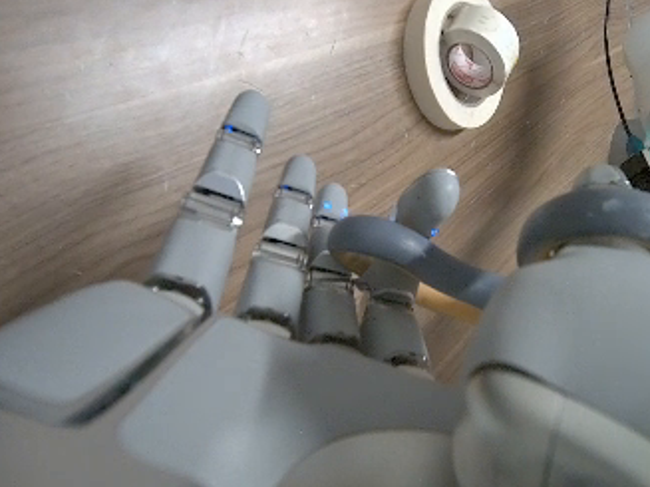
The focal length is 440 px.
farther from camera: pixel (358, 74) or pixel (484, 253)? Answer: pixel (484, 253)
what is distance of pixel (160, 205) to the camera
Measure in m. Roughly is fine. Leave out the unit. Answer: 0.27
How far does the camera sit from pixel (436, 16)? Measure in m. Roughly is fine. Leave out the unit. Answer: 0.35
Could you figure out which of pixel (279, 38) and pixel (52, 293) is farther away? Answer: pixel (279, 38)
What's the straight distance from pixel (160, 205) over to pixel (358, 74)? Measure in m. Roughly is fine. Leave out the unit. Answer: 0.17
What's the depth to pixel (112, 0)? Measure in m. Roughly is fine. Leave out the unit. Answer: 0.25
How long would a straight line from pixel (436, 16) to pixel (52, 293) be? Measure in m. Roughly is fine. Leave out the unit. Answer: 0.31
